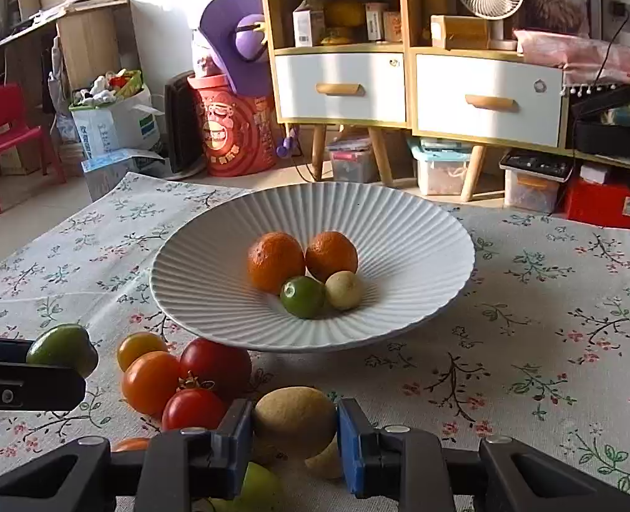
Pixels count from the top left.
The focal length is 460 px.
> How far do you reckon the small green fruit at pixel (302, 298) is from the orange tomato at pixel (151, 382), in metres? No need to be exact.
Straight line: 0.10 m.
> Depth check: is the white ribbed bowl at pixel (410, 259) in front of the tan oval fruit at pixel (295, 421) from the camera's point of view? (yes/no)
No
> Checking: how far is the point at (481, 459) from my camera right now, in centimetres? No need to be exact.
8 cm from the camera.
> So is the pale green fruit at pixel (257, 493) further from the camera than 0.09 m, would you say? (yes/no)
Yes
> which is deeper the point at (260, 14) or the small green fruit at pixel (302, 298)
The point at (260, 14) is the farther one.
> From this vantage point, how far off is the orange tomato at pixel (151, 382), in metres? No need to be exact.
0.23 m from the camera.
